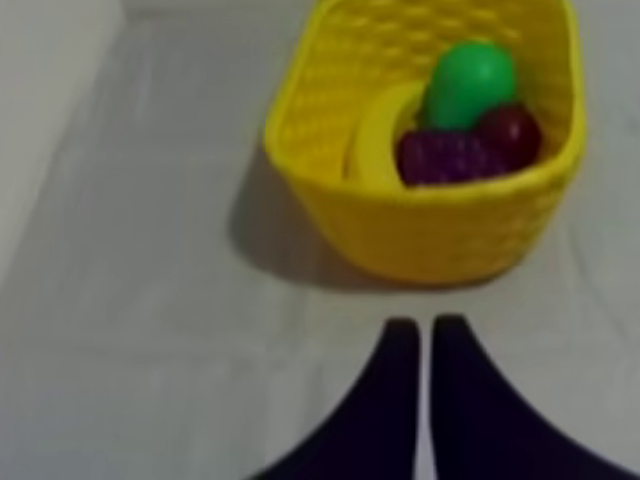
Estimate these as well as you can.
Query: Would the pear go between two walls 0.1 meters apart?
Result: Yes
Query: Which has the larger depth value, the pear or the basket?
Result: The pear is further.
Query: Camera-to-banana range?
Result: It's about 0.510 meters away.
Query: What distance is the grapes from the camera at?
Result: Looks like 0.458 meters.
Query: How far is it from the small red fruit at [508, 131] over to the banana at [380, 138]?
Result: Approximately 0.097 meters.
